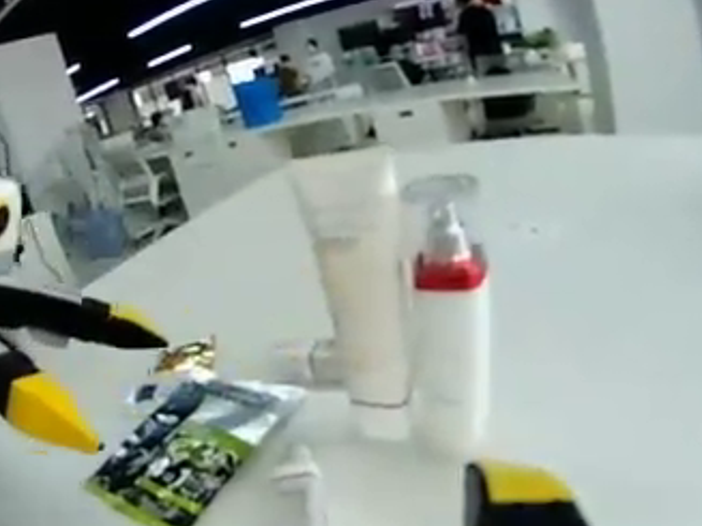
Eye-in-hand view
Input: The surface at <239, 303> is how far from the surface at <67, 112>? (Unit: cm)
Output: 492.5
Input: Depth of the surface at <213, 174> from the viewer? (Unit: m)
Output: 2.993
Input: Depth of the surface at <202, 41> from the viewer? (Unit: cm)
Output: 523.8
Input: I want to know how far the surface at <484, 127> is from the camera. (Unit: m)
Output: 3.349
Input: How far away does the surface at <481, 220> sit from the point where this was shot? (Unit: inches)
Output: 24.6
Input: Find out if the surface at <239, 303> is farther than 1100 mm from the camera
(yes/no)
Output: No.
